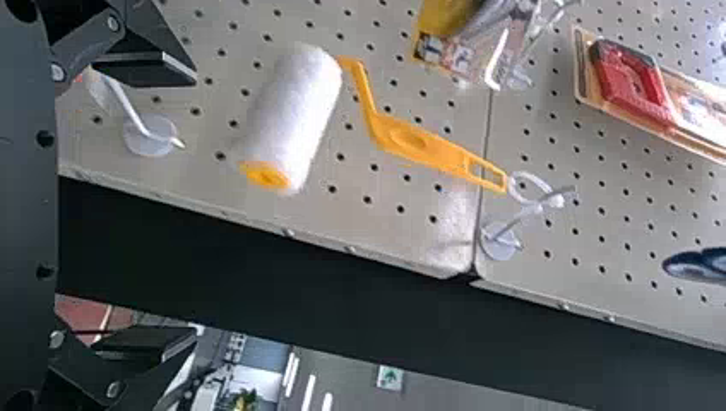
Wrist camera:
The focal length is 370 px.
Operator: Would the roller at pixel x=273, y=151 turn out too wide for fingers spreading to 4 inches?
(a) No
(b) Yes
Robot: (a) No
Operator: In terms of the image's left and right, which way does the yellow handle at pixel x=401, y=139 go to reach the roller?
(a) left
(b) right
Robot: (a) left
